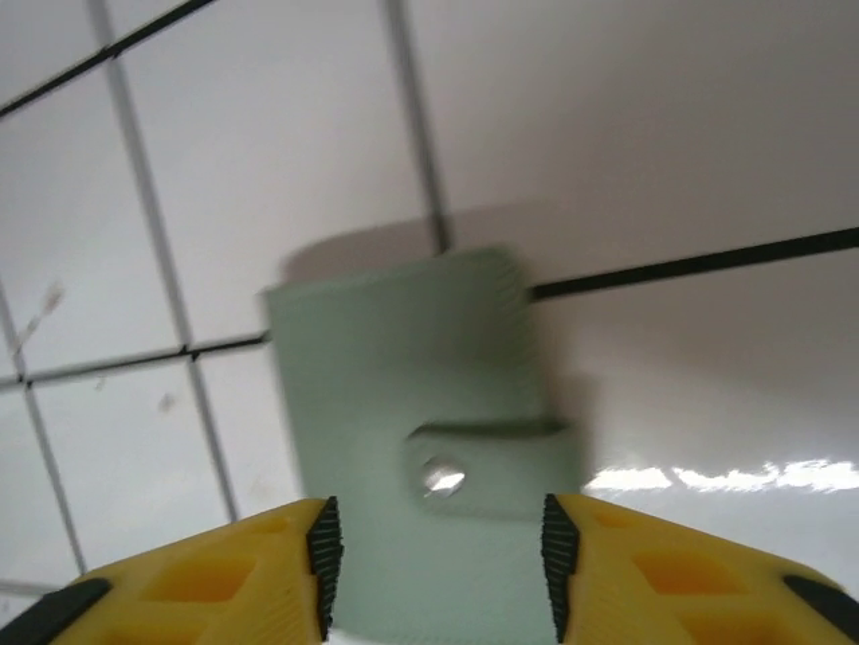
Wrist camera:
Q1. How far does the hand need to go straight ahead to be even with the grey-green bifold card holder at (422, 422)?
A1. 4.6 centimetres

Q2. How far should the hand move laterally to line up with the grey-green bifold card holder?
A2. Left 0.4 centimetres

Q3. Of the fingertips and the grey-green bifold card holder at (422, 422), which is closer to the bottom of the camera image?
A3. The fingertips

